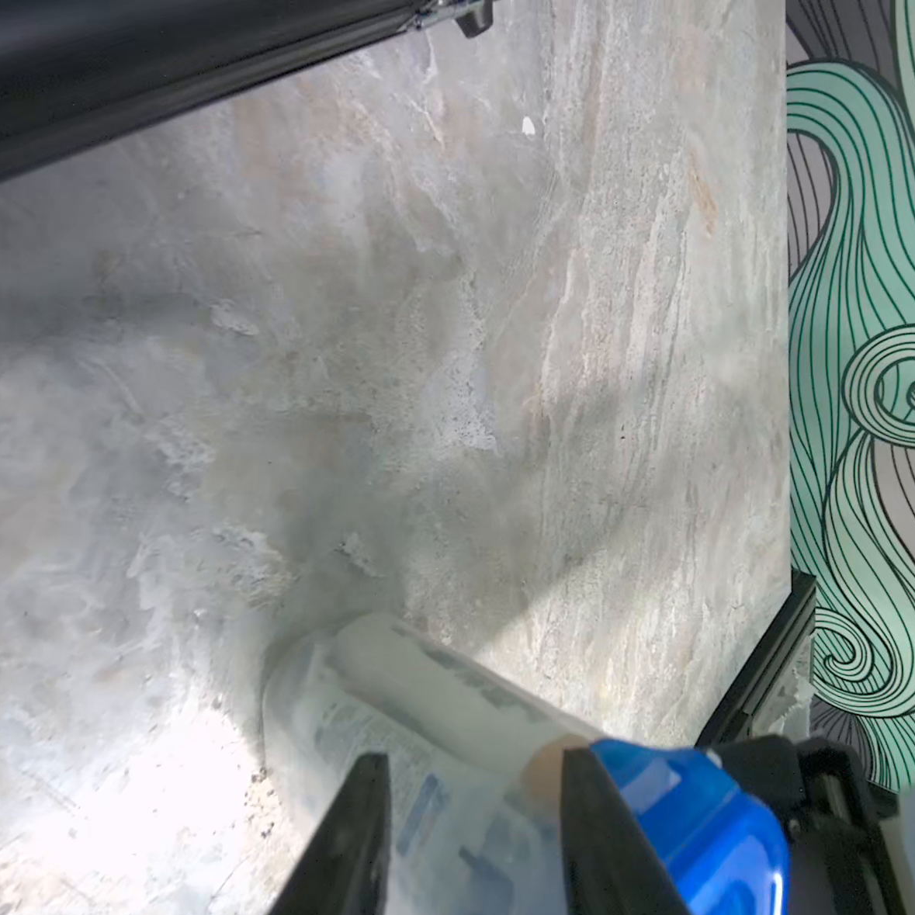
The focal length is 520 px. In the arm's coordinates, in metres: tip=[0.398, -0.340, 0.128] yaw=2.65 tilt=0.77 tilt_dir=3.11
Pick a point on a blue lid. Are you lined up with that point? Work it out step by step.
Blue lid: pixel (712, 832)
Going straight down, the gripper lands at: (252, 591)
Error right in the picture: about 0.047 m
Error up in the picture: about -0.022 m
Picture right, in the arm's axes = (cos(yaw), sin(yaw)) = (cos(2.65), sin(2.65)) = (-0.882, 0.472)
Picture up, in the arm's axes = (-sin(yaw), cos(yaw)) = (-0.472, -0.882)
Move = error right * picture right + error up * picture up = 0.047 * (-0.882, 0.472) + (-0.022) * (-0.472, -0.882) = (-0.031, 0.042) m
Goal = tip + move = (0.398, -0.340) + (-0.031, 0.042) = (0.367, -0.298) m
Distance to move = sqrt((-0.031)^2 + 0.042^2) = 0.052 m
Lined up (within 0.02 m)? 0.052 >= 0.02, so no
